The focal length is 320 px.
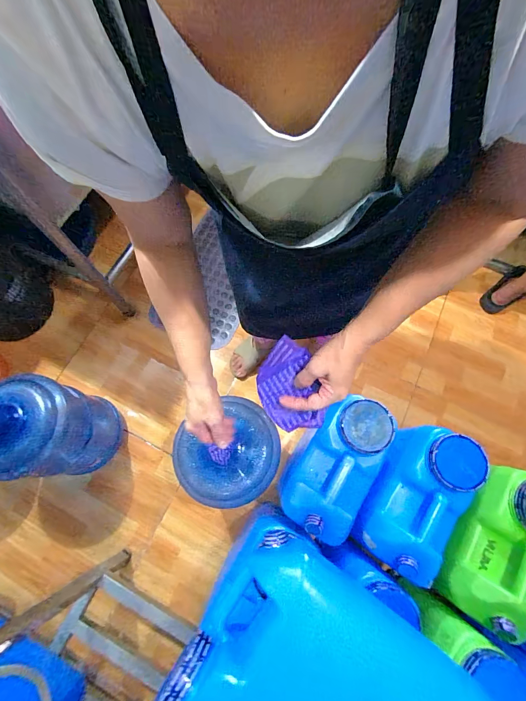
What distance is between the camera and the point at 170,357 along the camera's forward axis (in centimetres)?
122.6

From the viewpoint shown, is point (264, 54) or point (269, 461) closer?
point (264, 54)

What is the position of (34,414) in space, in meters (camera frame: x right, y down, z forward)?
(-0.546, 0.153, 0.754)

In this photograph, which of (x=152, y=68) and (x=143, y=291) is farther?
(x=143, y=291)

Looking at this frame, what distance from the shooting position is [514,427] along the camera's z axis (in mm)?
1081

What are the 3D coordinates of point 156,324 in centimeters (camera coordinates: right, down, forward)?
(-41.7, -10.3, 123.6)

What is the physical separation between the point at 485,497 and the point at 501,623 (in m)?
0.22

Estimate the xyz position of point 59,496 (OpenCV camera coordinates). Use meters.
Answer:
(-0.654, 0.469, 1.014)

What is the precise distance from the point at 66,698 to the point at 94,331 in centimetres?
102.6

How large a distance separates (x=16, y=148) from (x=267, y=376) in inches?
29.65

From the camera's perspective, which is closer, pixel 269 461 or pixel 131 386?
pixel 269 461

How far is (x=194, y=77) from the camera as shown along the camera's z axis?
17.9 centimetres

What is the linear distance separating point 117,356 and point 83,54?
1.15 m

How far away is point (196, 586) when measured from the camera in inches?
38.26

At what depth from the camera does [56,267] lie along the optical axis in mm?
1182

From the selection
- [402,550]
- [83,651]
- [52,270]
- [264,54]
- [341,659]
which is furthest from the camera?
[52,270]

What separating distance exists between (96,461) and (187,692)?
669mm

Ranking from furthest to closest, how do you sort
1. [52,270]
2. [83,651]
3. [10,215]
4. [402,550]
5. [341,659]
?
[52,270] > [10,215] > [83,651] > [402,550] > [341,659]

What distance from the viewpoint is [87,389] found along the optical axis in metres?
1.15

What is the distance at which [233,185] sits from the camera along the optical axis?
26.2cm

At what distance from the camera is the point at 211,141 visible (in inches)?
8.47

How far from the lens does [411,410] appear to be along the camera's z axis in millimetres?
1129

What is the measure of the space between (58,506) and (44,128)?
1.12 metres
